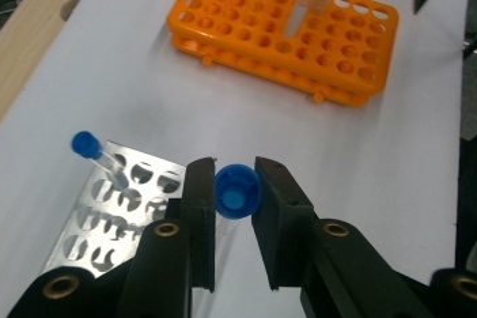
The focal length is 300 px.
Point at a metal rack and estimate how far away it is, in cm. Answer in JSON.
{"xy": [116, 219], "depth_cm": 22.4}
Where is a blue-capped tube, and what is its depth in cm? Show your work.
Location: (238, 190)
Endpoints: (238, 165), (238, 218)
Size in pixels = 218 − 165 = 53 px
Physical size ≈ 1.7 cm
Distance = focal length × physical size / size in pixels = 300 × 1.7 / 53 = 9.6 cm
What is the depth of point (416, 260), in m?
0.287
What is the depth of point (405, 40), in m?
0.377
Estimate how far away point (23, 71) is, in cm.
38.2
